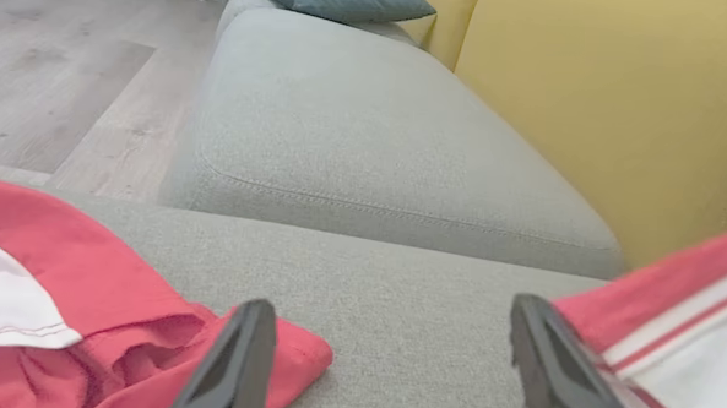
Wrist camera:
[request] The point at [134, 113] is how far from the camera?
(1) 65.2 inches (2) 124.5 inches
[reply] 1
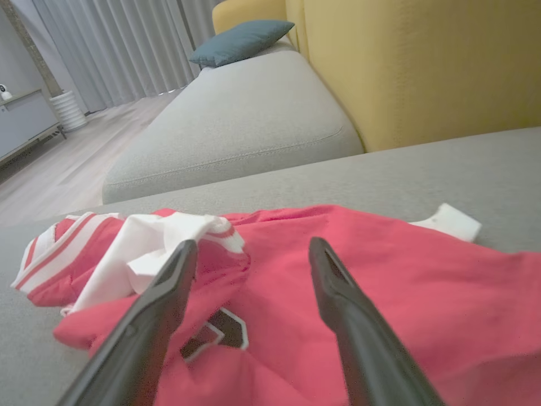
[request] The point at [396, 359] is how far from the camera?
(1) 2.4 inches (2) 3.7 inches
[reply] 1
